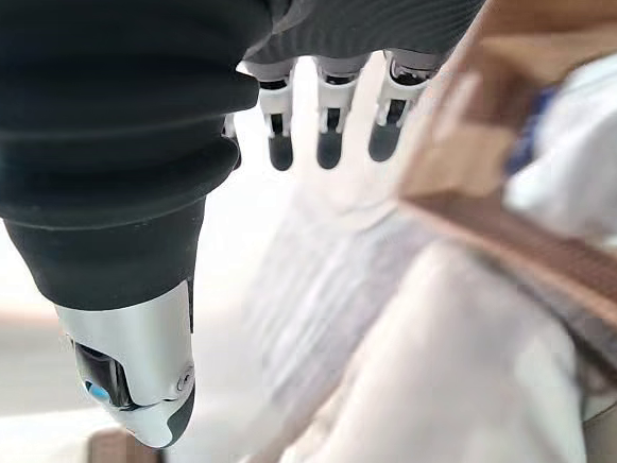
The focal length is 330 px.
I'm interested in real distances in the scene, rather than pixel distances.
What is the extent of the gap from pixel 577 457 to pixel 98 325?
365 millimetres

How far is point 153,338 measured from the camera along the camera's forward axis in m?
0.071

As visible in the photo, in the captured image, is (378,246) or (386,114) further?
(378,246)

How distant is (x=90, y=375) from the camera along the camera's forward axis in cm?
7.2

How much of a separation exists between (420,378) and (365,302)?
465 mm

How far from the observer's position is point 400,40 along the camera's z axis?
0.100 metres

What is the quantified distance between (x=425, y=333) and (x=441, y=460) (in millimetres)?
113

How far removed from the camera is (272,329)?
3.471 ft

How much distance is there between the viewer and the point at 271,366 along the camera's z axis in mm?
1032

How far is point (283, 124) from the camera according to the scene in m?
0.141

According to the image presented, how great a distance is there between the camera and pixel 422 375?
313mm

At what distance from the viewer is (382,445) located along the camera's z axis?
0.283 meters

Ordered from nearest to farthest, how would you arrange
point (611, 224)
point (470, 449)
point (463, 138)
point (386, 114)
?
1. point (386, 114)
2. point (470, 449)
3. point (611, 224)
4. point (463, 138)

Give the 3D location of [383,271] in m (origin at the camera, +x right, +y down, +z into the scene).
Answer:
(0.167, 0.089, 0.750)

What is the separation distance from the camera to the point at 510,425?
270 millimetres

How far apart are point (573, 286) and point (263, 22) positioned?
0.359 m

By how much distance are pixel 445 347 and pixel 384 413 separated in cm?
8.5

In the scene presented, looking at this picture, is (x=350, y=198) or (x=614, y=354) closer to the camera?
(x=614, y=354)

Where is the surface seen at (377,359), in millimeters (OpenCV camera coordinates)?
(75, 139, 362)

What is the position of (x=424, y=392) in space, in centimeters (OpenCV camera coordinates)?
(10.3, 14.4, 30.1)

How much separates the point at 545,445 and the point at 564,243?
0.231 meters

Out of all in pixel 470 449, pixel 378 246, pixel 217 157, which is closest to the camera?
pixel 217 157

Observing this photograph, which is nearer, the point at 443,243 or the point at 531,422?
the point at 531,422
